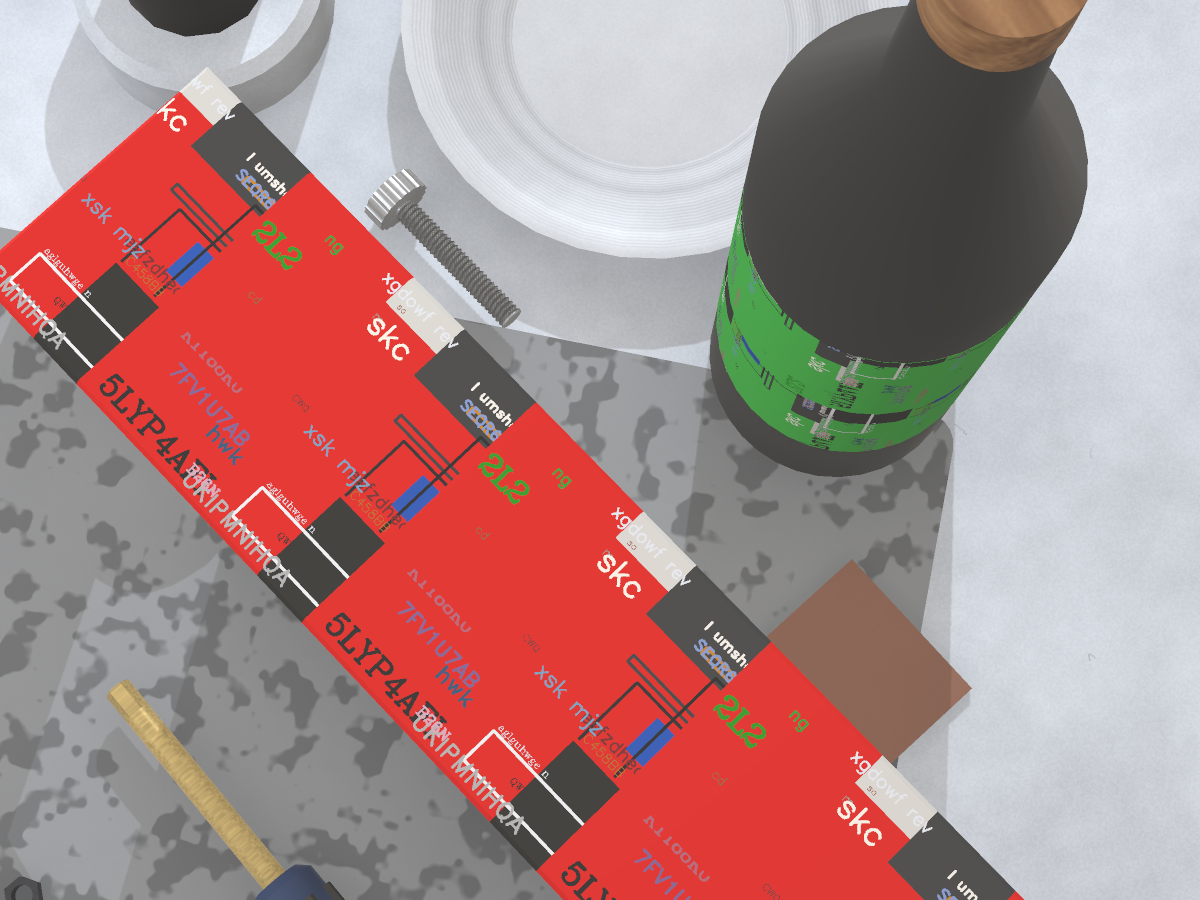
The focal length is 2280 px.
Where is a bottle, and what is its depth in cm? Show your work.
Location: (894, 225)
Edges: (742, 191), (1057, 261)
Apparent size = √((1057 - 742)² + (261 - 191)²) = 323 px
True size ≈ 7.4 cm
Depth = focal length · true size / apparent size = 2280 · 7.4 / 323 = 52.2 cm
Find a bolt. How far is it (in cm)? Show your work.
Location: (406, 211)
Edges: (381, 185), (515, 319)
Apparent size = √((515 - 381)² + (319 - 185)²) = 190 px
True size ≈ 5.7 cm
Depth = focal length · true size / apparent size = 2280 · 5.7 / 190 = 68.4 cm
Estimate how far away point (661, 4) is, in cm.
71.6
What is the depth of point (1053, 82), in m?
0.50
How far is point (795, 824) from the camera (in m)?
0.38
